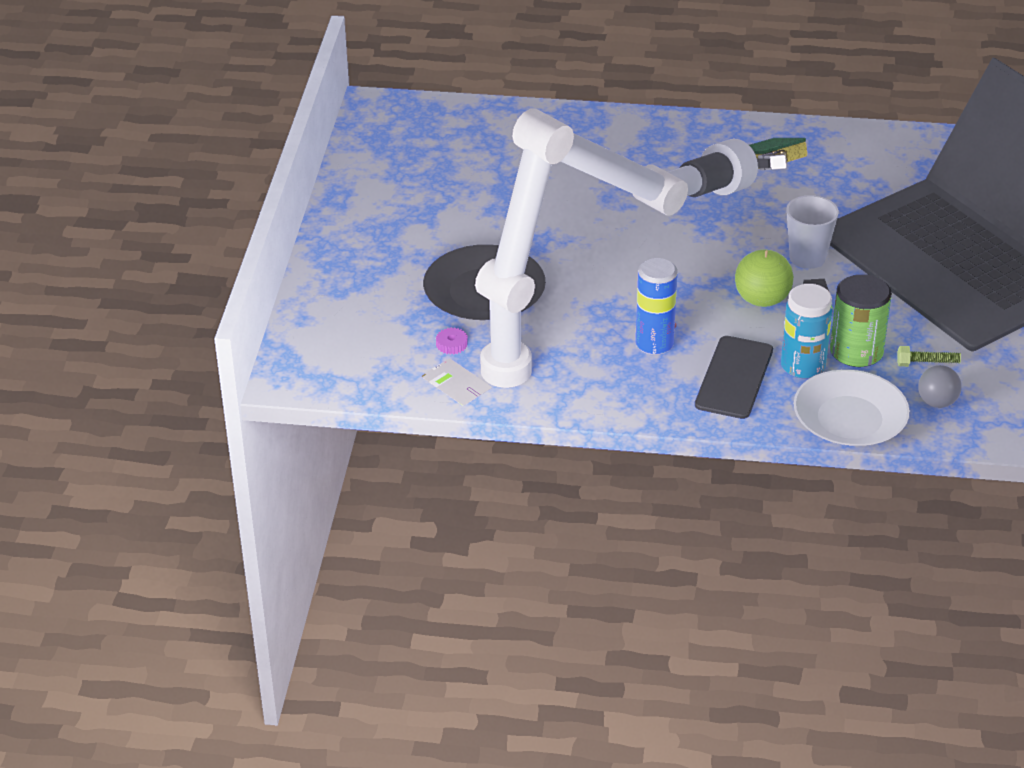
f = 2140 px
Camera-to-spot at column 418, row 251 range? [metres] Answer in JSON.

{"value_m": 3.13}

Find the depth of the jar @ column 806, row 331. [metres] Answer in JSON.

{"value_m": 2.85}

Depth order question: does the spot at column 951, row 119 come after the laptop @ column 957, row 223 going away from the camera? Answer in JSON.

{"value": true}

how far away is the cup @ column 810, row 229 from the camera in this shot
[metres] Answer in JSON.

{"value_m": 3.03}

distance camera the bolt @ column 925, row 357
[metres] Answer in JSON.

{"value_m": 2.92}

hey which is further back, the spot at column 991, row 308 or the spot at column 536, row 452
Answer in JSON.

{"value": "spot at column 536, row 452"}

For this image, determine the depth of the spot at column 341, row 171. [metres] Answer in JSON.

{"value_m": 3.29}

